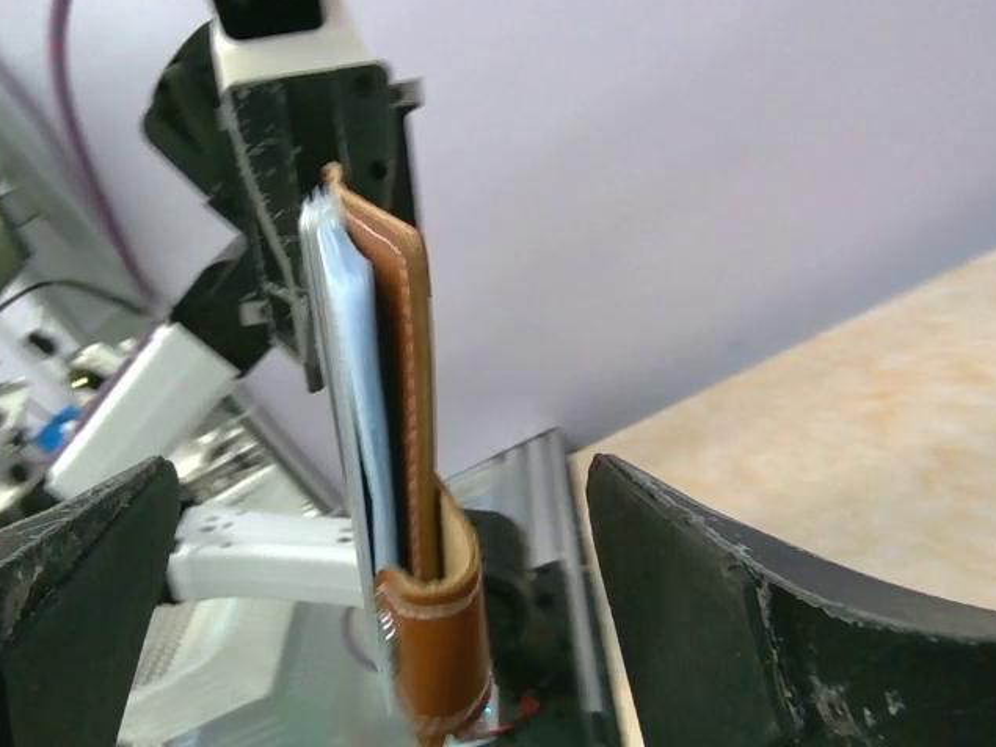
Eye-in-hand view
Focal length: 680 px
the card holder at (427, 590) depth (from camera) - 97 millimetres.
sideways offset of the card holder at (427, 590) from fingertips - Right by 7 millimetres.
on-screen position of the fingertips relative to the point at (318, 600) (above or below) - Above.
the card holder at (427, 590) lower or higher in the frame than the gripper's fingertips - Lower.
